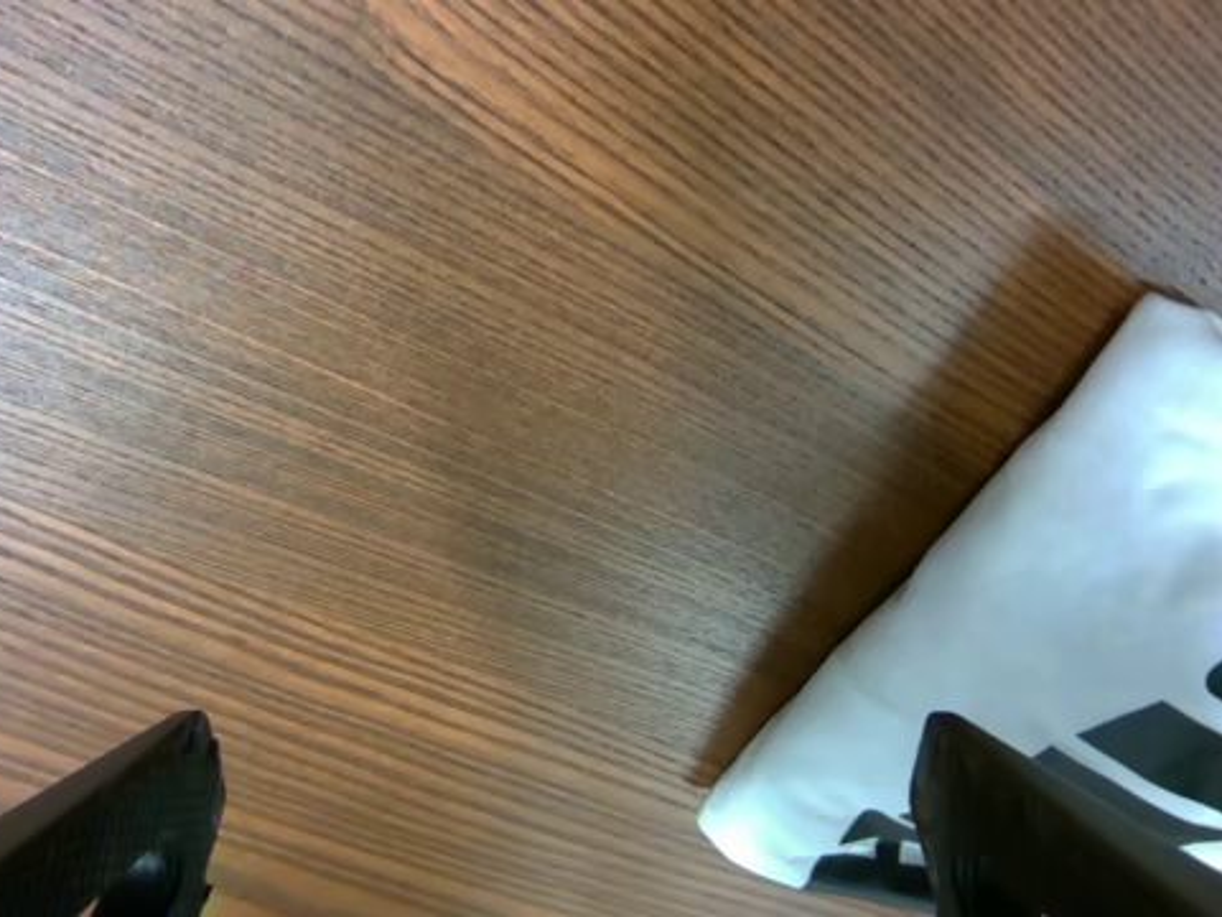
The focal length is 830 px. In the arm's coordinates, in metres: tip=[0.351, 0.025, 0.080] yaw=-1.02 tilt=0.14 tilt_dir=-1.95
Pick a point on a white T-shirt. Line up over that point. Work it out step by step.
White T-shirt: pixel (1136, 612)
Spot straight below the gripper: (537, 383)
Gap right in the image ≈ 0.134 m
Gap up in the image ≈ -0.048 m
Image right, in the arm's axes = (cos(yaw), sin(yaw)) = (cos(-1.02), sin(-1.02)) = (0.523, -0.852)
Image up, in the arm's axes = (-sin(yaw), cos(yaw)) = (0.852, 0.523)
Move = gap right × image right + gap up × image up = 0.134 × (0.523, -0.852) + (-0.048) × (0.852, 0.523) = (0.029, -0.139) m
New position = tip + move = (0.351, 0.025) + (0.029, -0.139) = (0.380, -0.114) m
Length of the move = √(0.029² + (-0.139)²) = 0.142 m
Lined up to begin with (within 0.02 m)? 0.142 ≥ 0.02, so no
